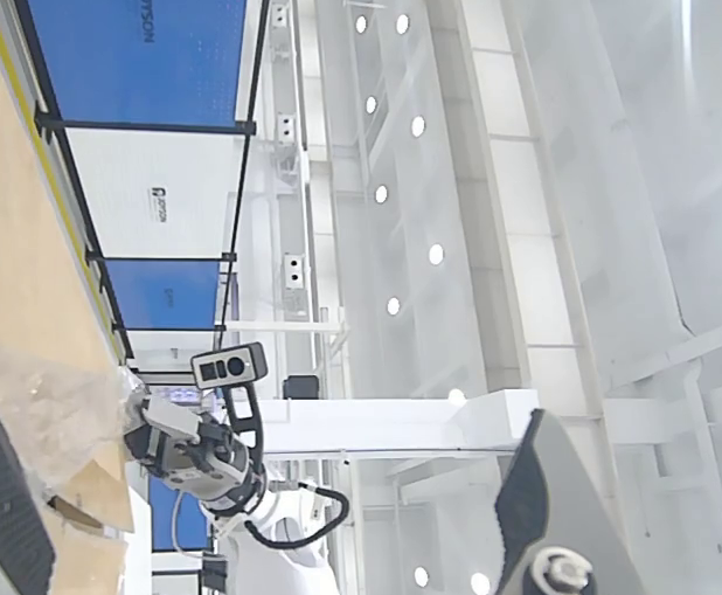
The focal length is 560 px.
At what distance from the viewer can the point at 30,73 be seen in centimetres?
259.3

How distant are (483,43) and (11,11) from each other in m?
4.635

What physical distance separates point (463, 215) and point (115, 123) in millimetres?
3878

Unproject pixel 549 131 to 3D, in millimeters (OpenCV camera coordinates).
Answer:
(1698, -1497, 5763)

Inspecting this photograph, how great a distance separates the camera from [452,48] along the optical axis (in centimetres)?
662.5

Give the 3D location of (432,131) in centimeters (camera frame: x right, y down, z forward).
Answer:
(73.7, -175.2, 653.7)

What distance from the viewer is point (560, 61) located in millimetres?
5700

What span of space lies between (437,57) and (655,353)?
385.9 centimetres

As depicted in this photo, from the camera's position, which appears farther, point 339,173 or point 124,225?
point 339,173

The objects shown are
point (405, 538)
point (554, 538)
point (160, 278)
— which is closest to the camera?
point (554, 538)

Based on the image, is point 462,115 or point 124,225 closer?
point 124,225

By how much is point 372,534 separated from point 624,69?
5180 millimetres

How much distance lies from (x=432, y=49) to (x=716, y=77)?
300.3cm

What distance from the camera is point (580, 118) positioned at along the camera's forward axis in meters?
5.475

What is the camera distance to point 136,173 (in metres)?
3.281

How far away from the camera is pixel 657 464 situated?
4.601 metres

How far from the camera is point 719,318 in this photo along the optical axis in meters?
4.293

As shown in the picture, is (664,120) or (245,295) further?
(245,295)

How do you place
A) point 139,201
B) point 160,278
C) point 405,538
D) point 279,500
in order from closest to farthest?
point 279,500, point 139,201, point 160,278, point 405,538

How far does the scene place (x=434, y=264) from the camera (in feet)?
20.356

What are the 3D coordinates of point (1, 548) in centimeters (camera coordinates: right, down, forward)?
(-5.8, 4.1, 7.8)

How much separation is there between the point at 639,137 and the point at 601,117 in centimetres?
42.3

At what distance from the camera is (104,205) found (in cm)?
347.2
